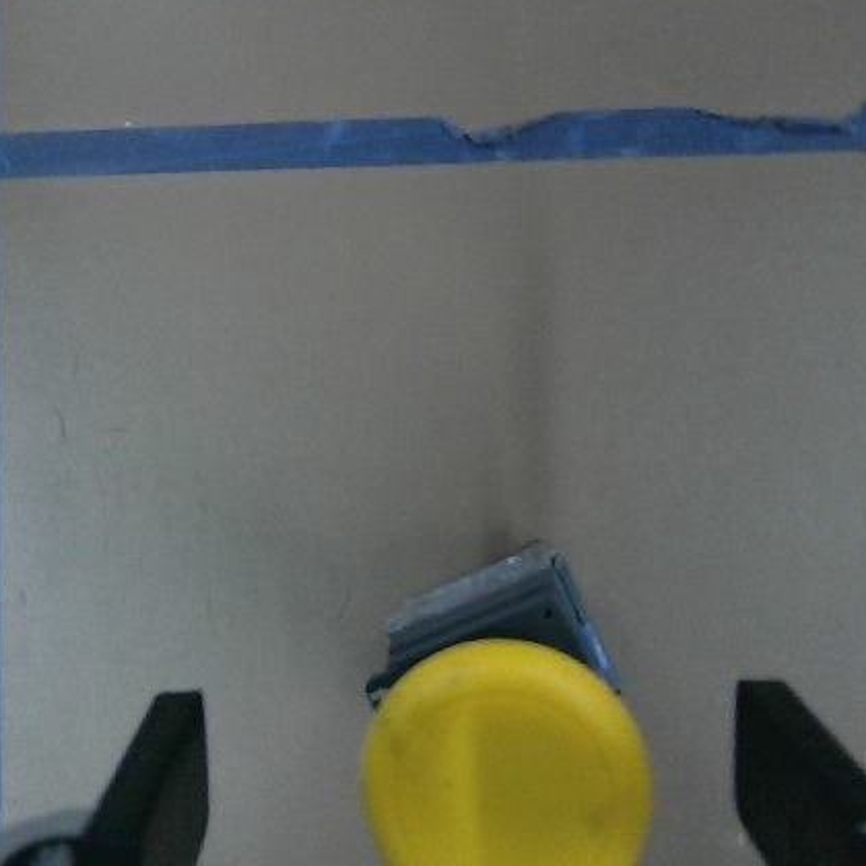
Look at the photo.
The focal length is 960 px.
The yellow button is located 1.3 inches from the end effector's fingertips.
